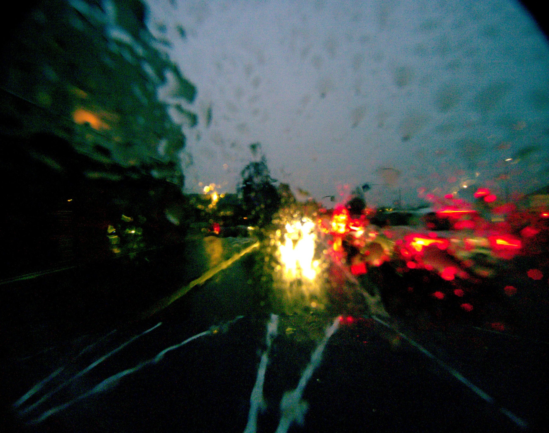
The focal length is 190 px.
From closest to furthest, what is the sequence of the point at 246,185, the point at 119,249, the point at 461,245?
1. the point at 461,245
2. the point at 119,249
3. the point at 246,185

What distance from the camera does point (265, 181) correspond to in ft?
109

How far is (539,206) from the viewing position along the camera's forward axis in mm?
33243

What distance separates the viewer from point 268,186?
1339 inches

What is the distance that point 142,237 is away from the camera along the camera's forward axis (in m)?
10.7

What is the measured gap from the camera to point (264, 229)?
2812 cm

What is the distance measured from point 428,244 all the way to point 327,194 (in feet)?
126

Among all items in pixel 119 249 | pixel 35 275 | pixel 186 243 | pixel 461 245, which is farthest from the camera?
pixel 186 243

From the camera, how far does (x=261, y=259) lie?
7.63 m

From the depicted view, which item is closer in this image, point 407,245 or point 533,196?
point 407,245

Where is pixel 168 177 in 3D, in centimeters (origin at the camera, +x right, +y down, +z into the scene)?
(-561, -216, 1010)

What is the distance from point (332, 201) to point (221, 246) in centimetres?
3276

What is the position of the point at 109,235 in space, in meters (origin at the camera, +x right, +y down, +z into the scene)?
(-5.87, 0.58, 6.80)

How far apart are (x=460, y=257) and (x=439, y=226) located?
636 mm

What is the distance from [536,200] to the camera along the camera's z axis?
33532mm

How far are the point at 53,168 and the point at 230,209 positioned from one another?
112 feet

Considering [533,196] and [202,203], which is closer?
[533,196]

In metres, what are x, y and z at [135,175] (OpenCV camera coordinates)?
(-5.79, -1.79, 7.99)

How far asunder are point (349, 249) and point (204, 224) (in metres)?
41.8

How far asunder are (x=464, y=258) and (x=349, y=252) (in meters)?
5.26

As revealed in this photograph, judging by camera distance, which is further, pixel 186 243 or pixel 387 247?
pixel 186 243

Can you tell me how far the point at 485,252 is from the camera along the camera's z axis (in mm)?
3468

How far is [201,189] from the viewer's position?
56.9 feet
